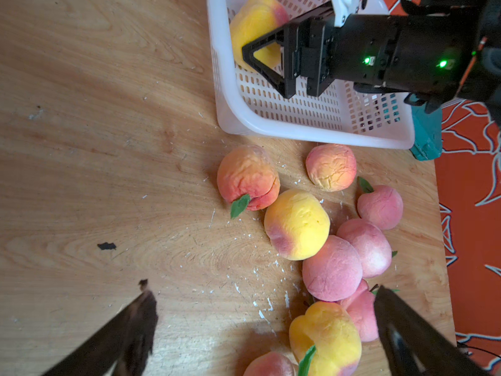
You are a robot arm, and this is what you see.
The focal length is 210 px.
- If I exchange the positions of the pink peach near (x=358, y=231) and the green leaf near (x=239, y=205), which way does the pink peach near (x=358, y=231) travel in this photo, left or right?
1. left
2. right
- 1.
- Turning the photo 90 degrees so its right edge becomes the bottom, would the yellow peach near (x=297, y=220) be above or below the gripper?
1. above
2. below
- 2.
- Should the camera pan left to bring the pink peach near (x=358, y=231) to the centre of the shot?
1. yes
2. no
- 2.
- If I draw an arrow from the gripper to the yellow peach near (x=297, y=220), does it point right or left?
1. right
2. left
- 1.
